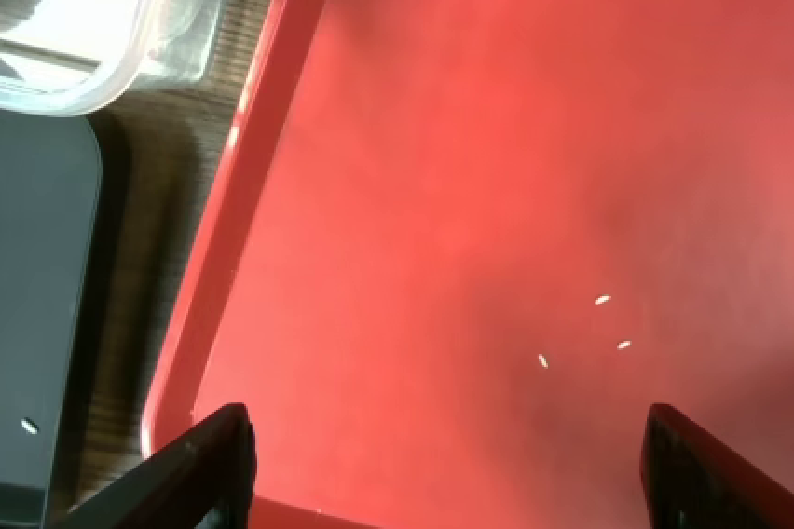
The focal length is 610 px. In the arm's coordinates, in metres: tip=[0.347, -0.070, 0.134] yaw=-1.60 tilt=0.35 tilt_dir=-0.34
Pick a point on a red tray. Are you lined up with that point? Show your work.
Red tray: pixel (574, 73)
Where the gripper would land: (410, 260)
Error right in the picture ≈ 0.062 m
Error up in the picture ≈ 0.073 m
Picture right, in the arm's axes = (cos(yaw), sin(yaw)) = (cos(-1.60), sin(-1.60)) = (-0.029, -1.000)
Picture up, in the arm's axes = (-sin(yaw), cos(yaw)) = (1.000, -0.029)
Move = error right × picture right + error up × picture up = 0.062 × (-0.029, -1.000) + 0.073 × (1.000, -0.029) = (0.071, -0.064) m
Goal = tip + move = (0.347, -0.070) + (0.071, -0.064) = (0.418, -0.134) m
Distance to move = √(0.071² + (-0.064)²) = 0.096 m
Lined up (within 0.02 m)? 0.096 ≥ 0.02, so no
